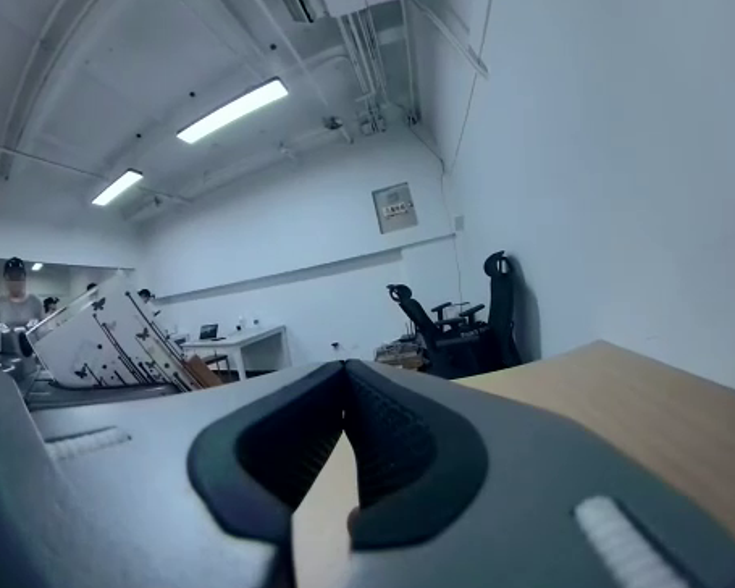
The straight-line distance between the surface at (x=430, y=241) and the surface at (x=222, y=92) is 2.7 metres.
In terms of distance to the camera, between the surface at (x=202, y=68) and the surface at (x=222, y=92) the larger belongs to the surface at (x=222, y=92).
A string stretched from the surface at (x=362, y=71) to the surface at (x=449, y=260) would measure 2.1 metres.
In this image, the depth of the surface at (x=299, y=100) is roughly 2.0 metres.
